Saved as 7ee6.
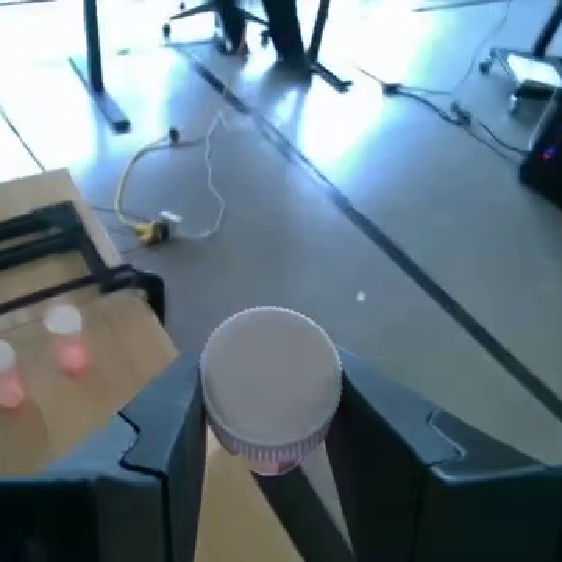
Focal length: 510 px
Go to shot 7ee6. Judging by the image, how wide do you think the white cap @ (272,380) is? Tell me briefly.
2.7 cm wide.
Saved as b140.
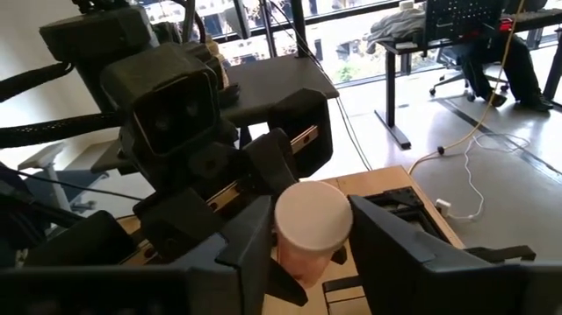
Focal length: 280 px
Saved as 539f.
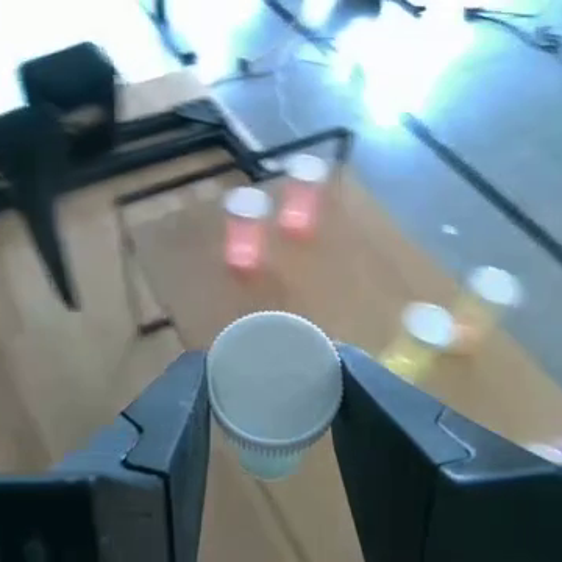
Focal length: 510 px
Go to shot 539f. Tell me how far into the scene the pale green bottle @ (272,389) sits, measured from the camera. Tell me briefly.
Roughly 9.3 cm.
